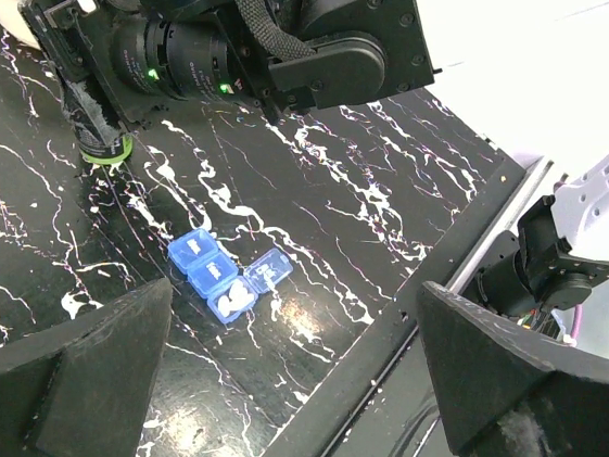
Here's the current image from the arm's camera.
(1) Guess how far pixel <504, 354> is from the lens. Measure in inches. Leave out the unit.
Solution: 3.4
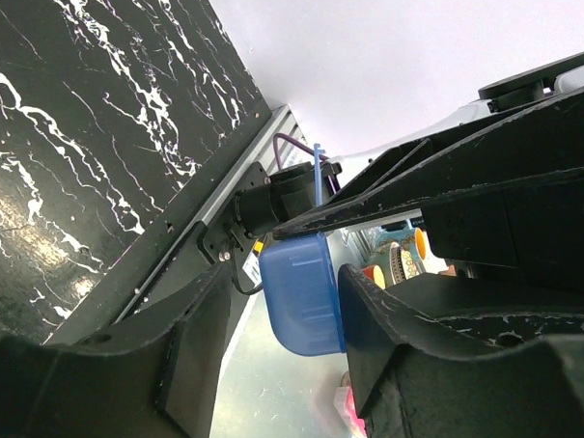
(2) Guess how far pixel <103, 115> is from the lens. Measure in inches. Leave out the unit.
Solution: 14.3
